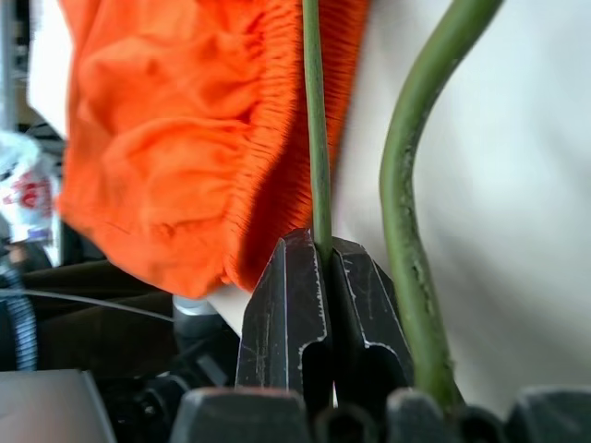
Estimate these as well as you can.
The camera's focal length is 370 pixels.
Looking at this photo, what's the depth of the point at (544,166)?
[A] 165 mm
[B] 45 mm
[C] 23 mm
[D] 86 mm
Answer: D
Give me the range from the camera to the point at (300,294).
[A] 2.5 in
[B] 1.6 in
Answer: A
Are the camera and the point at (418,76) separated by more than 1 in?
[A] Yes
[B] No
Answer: A
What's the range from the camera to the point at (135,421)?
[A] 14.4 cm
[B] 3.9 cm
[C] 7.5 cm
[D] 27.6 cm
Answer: D
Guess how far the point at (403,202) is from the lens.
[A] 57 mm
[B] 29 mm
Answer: A
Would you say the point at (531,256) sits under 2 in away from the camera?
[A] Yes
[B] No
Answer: B
